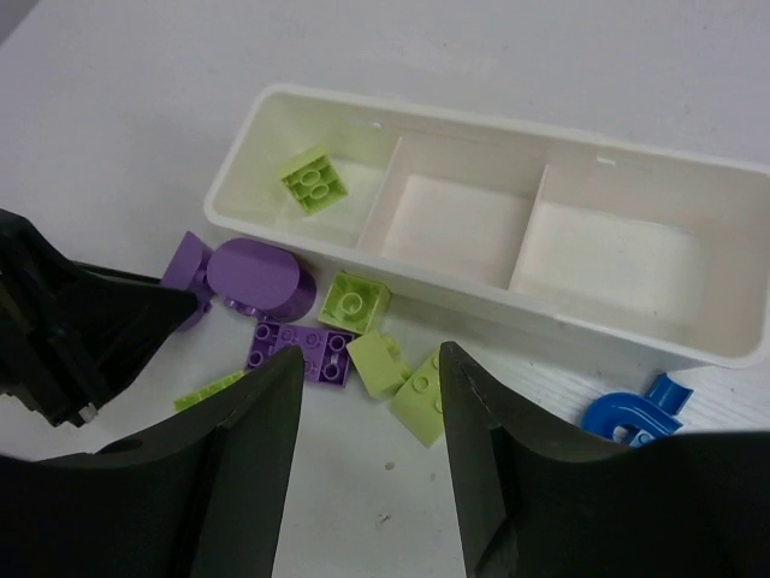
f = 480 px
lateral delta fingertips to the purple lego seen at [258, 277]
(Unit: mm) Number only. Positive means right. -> -72
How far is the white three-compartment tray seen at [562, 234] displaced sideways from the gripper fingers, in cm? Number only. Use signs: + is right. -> +11
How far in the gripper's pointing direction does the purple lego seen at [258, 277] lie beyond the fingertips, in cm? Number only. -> 11
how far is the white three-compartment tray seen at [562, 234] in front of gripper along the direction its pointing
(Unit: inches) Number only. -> 5
